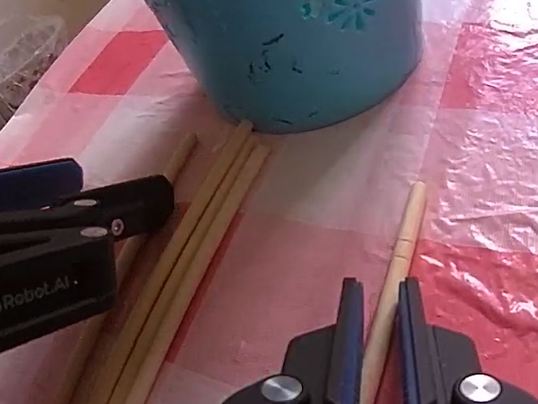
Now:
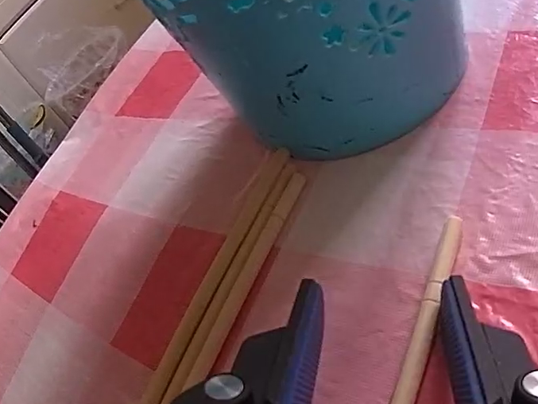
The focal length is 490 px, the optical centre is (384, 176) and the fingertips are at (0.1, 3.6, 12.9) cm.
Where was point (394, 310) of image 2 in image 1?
[363, 269]
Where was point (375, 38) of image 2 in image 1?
[348, 13]
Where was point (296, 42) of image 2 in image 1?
[275, 11]
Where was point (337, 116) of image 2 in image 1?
[305, 88]
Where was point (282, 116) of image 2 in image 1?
[252, 85]
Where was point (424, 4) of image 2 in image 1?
out of view
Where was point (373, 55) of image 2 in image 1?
[345, 29]
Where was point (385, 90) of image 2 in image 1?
[352, 65]
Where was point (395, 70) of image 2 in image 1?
[363, 46]
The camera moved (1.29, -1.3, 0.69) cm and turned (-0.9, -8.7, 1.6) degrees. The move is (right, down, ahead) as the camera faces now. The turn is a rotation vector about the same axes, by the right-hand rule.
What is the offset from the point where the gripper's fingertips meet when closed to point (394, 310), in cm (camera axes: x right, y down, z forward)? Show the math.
Match in image 1: (363, 269)
Lens distortion: small
With the camera's turn undone = (363, 269) rotated by (0.9, 8.7, -1.6) degrees = (440, 261)
Shift in y = 261 - 310 = -49 px
Pixels from centre = 261 - 176 = 85 px
Depth = (focal length * move down - pixels from centre * move ahead) / shift = (490 * (-1.3) - 85 * 0.69) / (-49) = (-637 - 58.65) / (-49) = -695.65 / (-49) = 14.2 cm
Right of the camera = (x - centre x) * depth / focal length = (394 - 384) * 14.2 / 490 = 0.3 cm
Down from the camera = (y - centre y) * depth / focal length = (310 - 176) * 14.2 / 490 = 3.9 cm
From the fingertips = (right, down, depth) - fingertips = (0.3, 3.9, 14.2) - (0.1, 3.6, 12.9) = (0.2, 0.3, 1.3) cm
Between the fingers? maybe
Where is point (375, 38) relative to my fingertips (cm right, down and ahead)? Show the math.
Match in image 1: (348, 13)
Lens distortion: small
With the camera's turn undone = (348, 13) rotated by (0.9, 8.7, -1.6) degrees = (418, 4)
Shift in x = 418 - 375 = 43 px
Pixels from centre = 418 - 384 = 34 px
Depth = (focal length * move right - pixels from centre * move ahead) / shift = (490 * 1.29 - 34 * 0.69) / 43 = (632.1 - 23.46) / 43 = 608.64 / 43 = 14.2 cm
Right of the camera = (x - centre x) * depth / focal length = (375 - 384) * 14.2 / 490 = -0.3 cm
Down from the camera = (y - centre y) * depth / focal length = (38 - 176) * 14.2 / 490 = -4.0 cm
From the fingertips = (right, down, depth) - fingertips = (-0.3, -4.0, 14.2) - (0.1, 3.6, 12.9) = (-0.4, -7.6, 1.3) cm
Between the fingers? no
